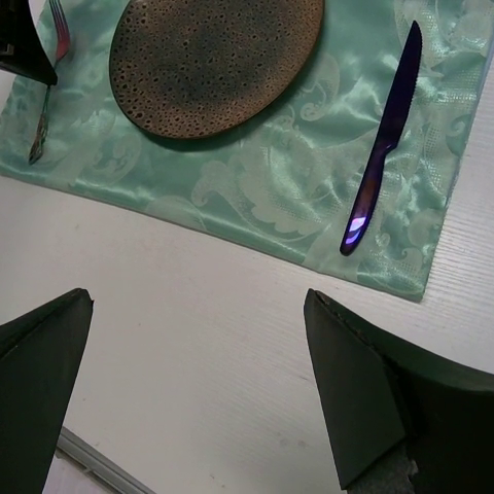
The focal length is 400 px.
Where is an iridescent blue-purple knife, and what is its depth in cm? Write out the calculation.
Position in the image: (384, 139)
Endpoints: (350, 253), (421, 34)
Span in the image = √((421 − 350)² + (253 − 34)²) = 230 px
Real span ≈ 20.2 cm
Distance from the camera = focal length × real span / span in the image = 400 × 20.2 / 230 = 35.1 cm
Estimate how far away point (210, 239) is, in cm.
39.8
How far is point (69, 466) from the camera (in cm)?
41.4
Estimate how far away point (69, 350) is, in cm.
12.7
